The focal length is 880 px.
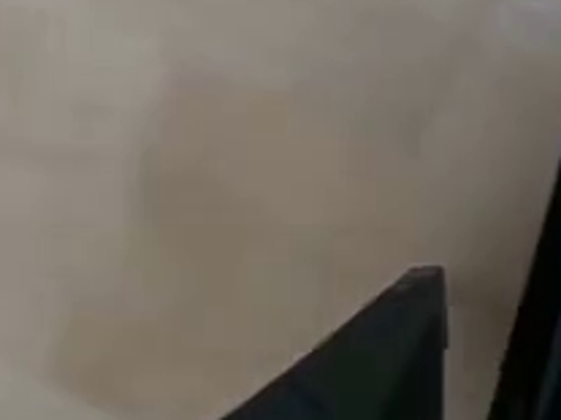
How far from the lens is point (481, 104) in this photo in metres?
0.12

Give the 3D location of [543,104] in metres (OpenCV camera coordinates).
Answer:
(0.036, -0.014, 0.116)

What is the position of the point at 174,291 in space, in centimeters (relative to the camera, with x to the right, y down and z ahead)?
(-1.4, 1.1, 13.2)

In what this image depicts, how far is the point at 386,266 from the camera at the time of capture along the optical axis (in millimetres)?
124

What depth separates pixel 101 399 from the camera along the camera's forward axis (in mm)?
136

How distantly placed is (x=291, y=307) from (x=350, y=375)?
5.2 centimetres

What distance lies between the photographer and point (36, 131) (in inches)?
5.27

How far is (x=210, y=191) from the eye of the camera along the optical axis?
0.13 m

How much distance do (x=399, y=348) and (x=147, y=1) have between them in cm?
7.0

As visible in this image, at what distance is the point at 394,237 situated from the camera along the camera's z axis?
12.3cm

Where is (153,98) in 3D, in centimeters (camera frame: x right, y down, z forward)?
(-1.7, -1.6, 12.9)

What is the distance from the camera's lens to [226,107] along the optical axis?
127 millimetres

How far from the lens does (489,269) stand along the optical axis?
12.0cm

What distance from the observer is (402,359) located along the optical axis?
7.8cm

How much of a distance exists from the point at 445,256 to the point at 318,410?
5.6cm

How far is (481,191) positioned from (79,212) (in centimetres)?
5.7

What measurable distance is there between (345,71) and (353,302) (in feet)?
0.11

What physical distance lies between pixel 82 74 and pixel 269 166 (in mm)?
30
